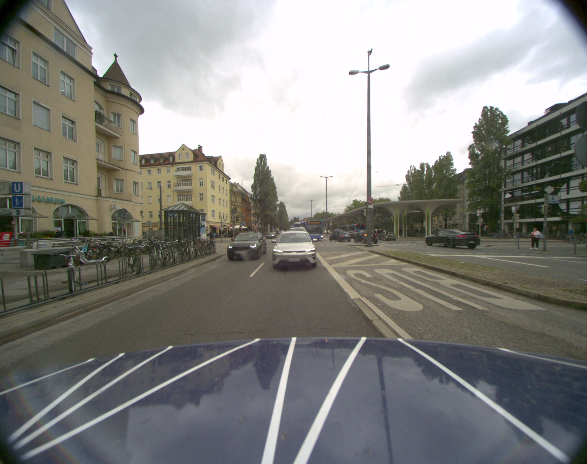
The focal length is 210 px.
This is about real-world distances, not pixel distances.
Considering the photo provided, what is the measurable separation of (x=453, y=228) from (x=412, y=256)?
7416 centimetres

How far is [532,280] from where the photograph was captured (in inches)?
226

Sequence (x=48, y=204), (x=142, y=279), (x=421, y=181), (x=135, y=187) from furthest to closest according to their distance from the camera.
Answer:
(x=421, y=181)
(x=135, y=187)
(x=48, y=204)
(x=142, y=279)

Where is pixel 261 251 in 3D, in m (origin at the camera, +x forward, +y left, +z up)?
(12.08, 1.94, -1.00)

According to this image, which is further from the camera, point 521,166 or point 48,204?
point 521,166

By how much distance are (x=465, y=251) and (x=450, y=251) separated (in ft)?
3.73

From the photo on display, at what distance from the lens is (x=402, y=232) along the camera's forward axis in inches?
1869

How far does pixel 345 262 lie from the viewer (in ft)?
33.6

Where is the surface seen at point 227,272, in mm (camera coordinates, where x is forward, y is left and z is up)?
(8658, 2799, -1598)

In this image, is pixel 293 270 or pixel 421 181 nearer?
pixel 293 270

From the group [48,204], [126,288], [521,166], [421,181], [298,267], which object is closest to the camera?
[126,288]

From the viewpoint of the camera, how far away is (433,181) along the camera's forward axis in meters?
70.2

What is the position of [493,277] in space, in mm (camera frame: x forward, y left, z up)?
(6066, -5838, -1265)

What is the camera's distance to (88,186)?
66.2 ft

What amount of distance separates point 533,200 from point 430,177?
34.0 m

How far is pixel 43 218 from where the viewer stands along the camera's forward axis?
16722mm

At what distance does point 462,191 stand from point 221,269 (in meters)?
78.6

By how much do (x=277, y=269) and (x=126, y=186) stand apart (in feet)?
85.2

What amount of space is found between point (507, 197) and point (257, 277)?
63.8 m

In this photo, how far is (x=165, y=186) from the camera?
4981 cm

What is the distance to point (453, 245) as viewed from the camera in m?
16.9

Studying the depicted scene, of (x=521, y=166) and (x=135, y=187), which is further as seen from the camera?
(x=521, y=166)

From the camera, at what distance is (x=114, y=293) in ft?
18.0
